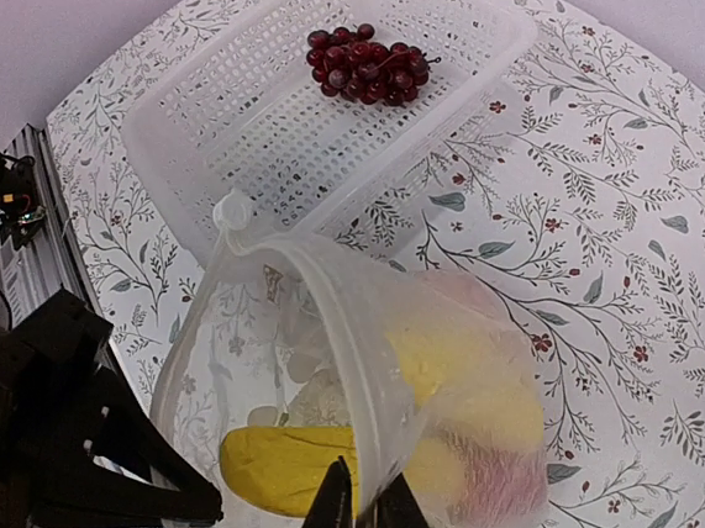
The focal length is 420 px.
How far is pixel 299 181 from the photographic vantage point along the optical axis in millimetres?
411

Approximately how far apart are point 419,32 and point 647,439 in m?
0.459

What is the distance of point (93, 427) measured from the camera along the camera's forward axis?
131 millimetres

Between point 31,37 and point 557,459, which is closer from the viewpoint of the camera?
point 557,459

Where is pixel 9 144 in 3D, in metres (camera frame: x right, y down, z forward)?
(-0.695, -0.238, 0.631)

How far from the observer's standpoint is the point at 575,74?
0.394 metres

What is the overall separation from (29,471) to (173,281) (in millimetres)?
320

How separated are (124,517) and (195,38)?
652 millimetres

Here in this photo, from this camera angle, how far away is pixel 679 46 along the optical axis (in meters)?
0.355

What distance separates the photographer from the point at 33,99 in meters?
0.613

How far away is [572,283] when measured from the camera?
322 mm

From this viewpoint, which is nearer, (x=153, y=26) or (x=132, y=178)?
(x=132, y=178)

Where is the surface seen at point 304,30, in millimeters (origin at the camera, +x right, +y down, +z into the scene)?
(-56, -268, 430)

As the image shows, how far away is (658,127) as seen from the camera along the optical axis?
1.148ft

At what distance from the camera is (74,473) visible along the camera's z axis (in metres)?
0.110

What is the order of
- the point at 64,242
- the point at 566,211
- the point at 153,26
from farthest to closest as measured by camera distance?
the point at 153,26 → the point at 64,242 → the point at 566,211

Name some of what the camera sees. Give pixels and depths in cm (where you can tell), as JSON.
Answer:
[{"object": "zipper strip", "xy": [331, 325]}, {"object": "white basket", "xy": [220, 127], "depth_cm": 44.6}]

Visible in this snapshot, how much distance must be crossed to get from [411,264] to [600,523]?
274mm
